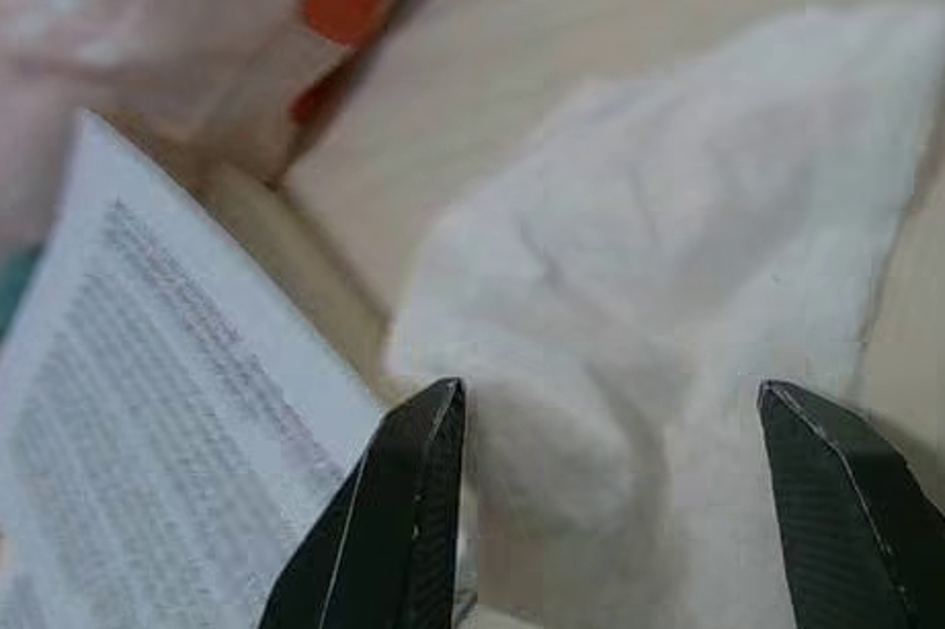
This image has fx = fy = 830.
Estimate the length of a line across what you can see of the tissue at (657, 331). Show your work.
Real size ≈ 7.4 cm
Endpoints: (406, 283), (858, 371)
Size in pixels = √((858 − 406)² + (371 − 283)²) = 460 px
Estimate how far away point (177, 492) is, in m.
0.170
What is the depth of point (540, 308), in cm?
12.7
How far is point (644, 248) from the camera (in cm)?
12.5
